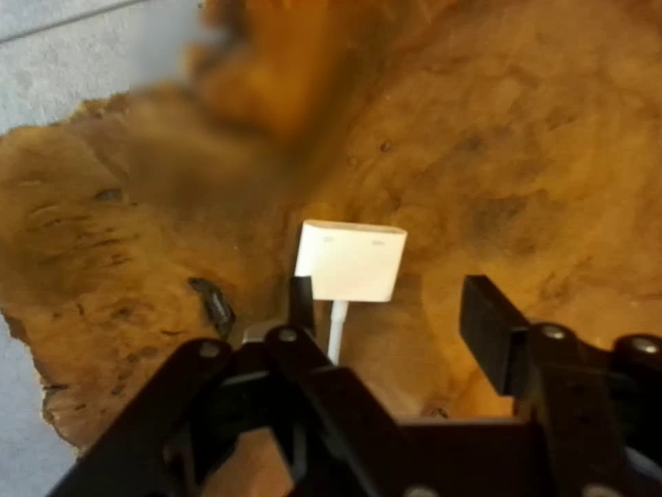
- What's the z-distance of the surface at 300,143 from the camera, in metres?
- 0.146 metres
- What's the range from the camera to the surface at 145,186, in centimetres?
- 14.0 centimetres
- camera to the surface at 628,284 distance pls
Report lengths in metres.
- 0.202 metres
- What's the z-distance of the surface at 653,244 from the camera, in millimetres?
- 197 millimetres
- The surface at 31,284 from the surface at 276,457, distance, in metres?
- 0.115 metres
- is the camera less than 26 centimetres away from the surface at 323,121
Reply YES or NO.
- YES
